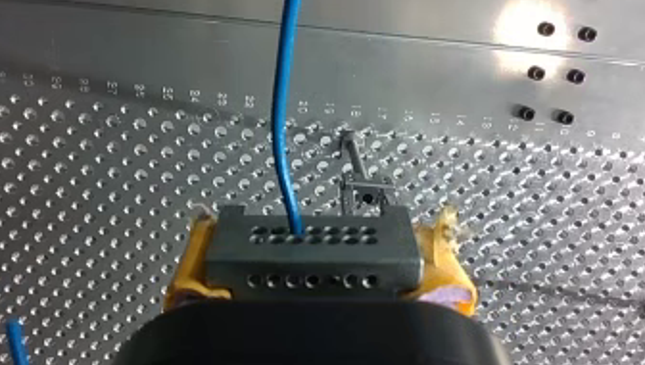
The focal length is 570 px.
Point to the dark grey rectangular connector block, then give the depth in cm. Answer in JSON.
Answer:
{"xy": [308, 252], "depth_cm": 11.6}

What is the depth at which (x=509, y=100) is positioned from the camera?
17.18 inches

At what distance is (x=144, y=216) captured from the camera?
457mm

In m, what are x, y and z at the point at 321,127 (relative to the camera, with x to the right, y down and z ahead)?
(-0.001, -0.042, 0.439)

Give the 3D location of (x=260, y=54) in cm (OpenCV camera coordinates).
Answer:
(-4.5, -9.2, 41.9)

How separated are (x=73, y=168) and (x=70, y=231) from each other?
2.15 inches

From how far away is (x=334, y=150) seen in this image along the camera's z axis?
17.51 inches

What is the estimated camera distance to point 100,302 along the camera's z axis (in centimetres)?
48.2

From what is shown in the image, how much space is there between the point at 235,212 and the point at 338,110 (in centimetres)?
31.2

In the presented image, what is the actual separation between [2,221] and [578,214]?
0.463 meters

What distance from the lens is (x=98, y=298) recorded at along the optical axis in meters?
0.480

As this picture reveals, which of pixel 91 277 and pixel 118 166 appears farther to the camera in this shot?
pixel 91 277

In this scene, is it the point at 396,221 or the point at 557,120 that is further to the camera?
the point at 557,120

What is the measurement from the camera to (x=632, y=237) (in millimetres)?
479

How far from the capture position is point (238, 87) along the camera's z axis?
42.6cm

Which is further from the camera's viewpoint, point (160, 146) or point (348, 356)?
point (160, 146)

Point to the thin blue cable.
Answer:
(283, 93)

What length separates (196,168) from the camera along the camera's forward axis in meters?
0.445

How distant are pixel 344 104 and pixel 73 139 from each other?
206mm
